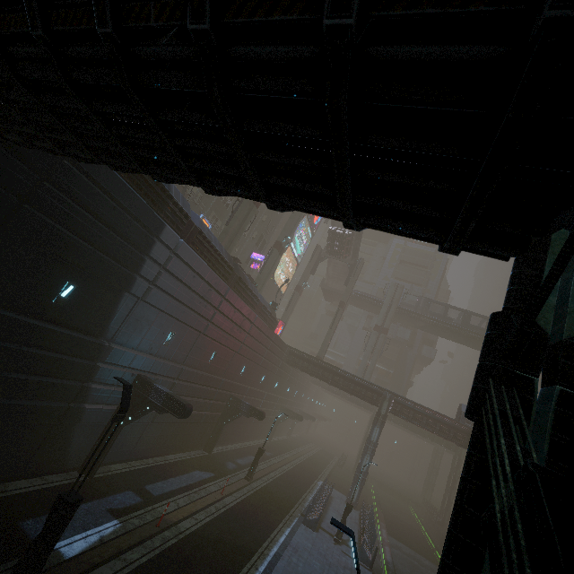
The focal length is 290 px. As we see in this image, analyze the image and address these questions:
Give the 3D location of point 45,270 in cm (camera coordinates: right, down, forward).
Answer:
(-843, -58, 1001)

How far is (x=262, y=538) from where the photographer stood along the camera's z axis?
1582cm

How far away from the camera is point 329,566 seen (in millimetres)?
16422

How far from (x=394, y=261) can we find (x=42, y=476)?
65113 mm

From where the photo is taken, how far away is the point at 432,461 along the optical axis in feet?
190

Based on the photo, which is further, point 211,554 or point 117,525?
point 211,554

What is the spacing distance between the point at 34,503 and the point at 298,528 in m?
15.3

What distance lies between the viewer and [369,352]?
44.5 m

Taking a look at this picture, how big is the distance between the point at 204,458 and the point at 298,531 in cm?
862

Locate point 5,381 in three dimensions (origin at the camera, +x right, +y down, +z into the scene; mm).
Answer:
(-9636, 3243, 9836)

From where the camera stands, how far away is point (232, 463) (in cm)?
2478

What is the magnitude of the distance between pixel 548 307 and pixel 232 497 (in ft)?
70.7

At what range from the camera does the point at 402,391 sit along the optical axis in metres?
53.9

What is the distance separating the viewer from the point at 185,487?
1705 centimetres

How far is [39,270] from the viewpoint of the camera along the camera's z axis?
9.84 m

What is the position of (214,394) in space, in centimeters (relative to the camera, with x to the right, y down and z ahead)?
(-581, 862, 2309)

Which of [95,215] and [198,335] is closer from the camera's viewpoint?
[95,215]

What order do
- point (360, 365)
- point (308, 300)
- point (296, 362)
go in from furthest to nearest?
point (308, 300) → point (360, 365) → point (296, 362)

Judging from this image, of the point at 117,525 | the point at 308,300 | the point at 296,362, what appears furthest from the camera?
the point at 308,300

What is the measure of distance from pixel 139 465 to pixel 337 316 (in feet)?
102

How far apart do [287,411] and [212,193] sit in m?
40.7

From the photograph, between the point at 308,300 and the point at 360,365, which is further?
the point at 308,300

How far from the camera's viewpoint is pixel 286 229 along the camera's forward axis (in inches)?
1389
